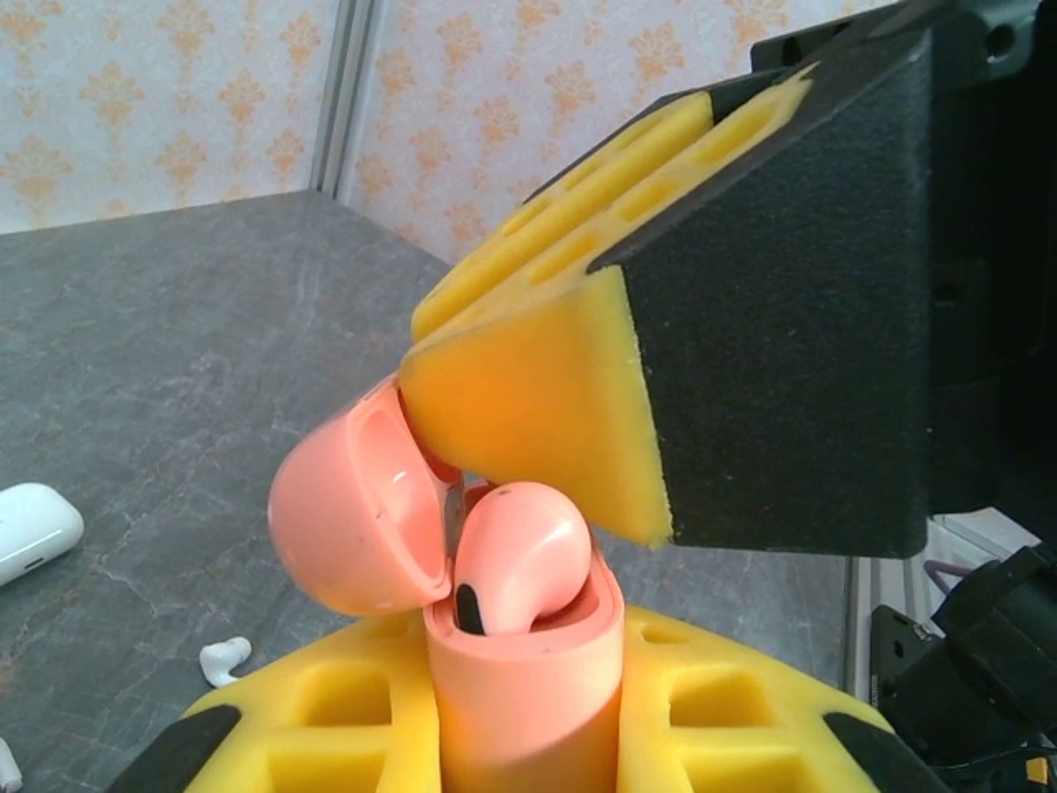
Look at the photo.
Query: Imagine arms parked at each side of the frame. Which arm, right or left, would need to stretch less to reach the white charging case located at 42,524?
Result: Left.
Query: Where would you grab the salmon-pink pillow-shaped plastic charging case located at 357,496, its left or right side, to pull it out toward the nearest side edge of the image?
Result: Left.
